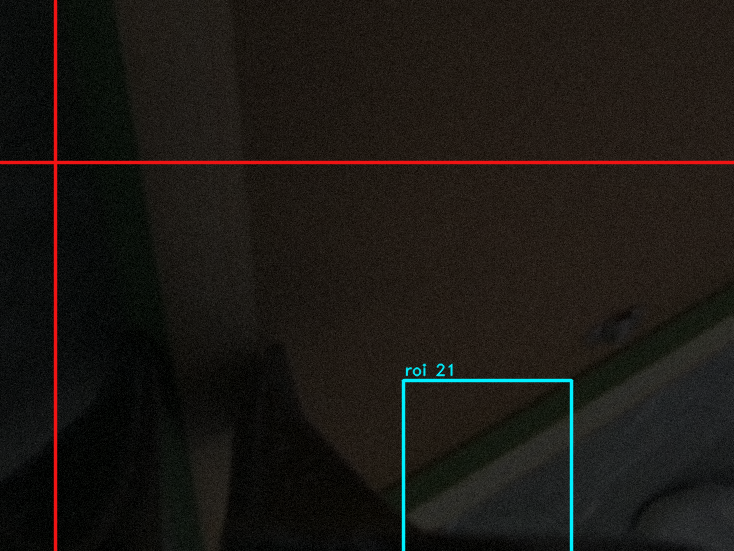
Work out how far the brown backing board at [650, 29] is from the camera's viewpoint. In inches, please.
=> It's about 7.1 inches away.
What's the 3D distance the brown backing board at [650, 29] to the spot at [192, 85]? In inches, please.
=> approx 4.3 inches
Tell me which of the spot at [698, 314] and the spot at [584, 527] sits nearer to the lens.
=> That's the spot at [698, 314].
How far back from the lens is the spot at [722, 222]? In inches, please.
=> Approximately 9.9 inches.
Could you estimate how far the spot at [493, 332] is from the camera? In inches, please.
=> Estimated at 8.1 inches.
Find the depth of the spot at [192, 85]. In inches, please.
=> Estimated at 4.3 inches.
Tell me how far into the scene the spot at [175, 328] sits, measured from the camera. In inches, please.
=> Somewhere near 5.1 inches.
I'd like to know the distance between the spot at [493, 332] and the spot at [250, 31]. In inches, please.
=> It comes to 4.2 inches.
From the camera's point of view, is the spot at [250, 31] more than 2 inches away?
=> Yep.
